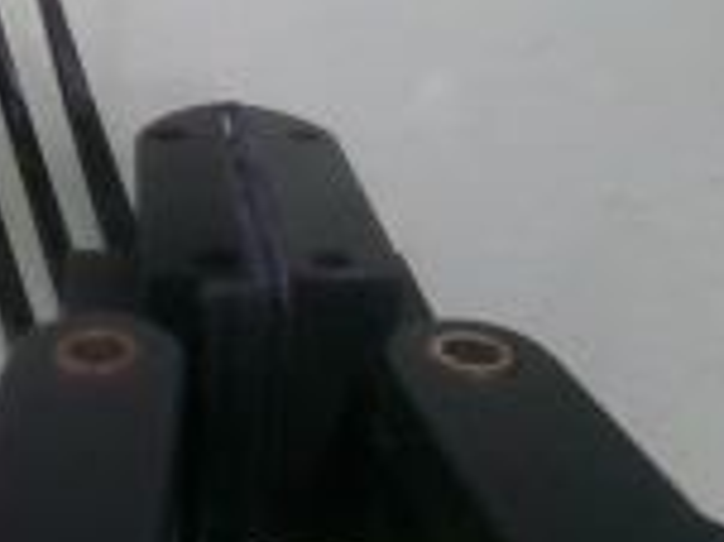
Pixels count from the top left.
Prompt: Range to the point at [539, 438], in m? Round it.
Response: 0.07

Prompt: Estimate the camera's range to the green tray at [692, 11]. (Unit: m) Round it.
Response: 0.13

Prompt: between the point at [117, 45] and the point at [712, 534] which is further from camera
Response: point at [117, 45]

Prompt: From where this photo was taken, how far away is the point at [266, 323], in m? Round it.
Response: 0.08

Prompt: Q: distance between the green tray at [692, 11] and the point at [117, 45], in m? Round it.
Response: 0.07

